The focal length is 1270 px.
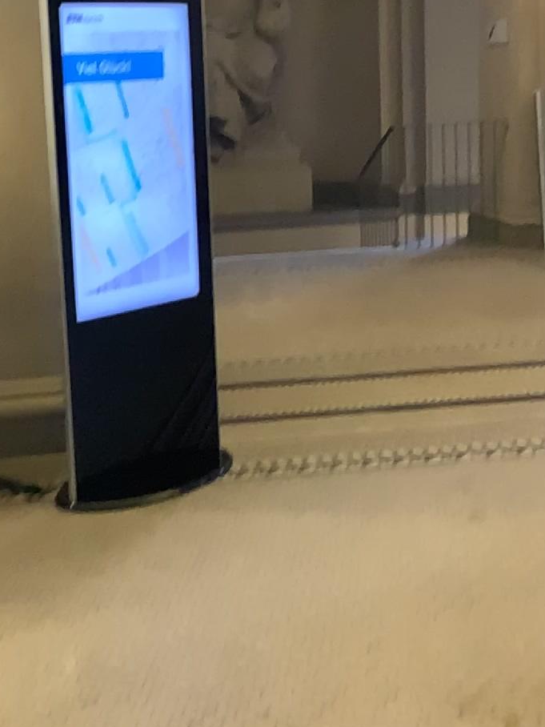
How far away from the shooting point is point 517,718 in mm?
3072

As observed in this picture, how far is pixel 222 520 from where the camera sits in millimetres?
4351

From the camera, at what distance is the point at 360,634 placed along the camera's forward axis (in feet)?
11.5

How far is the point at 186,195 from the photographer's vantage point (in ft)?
15.9

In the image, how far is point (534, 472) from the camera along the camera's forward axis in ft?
15.5

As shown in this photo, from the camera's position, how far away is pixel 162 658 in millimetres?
3375

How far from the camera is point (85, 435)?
4.45 meters

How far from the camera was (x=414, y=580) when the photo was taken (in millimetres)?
3826

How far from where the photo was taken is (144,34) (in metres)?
4.55
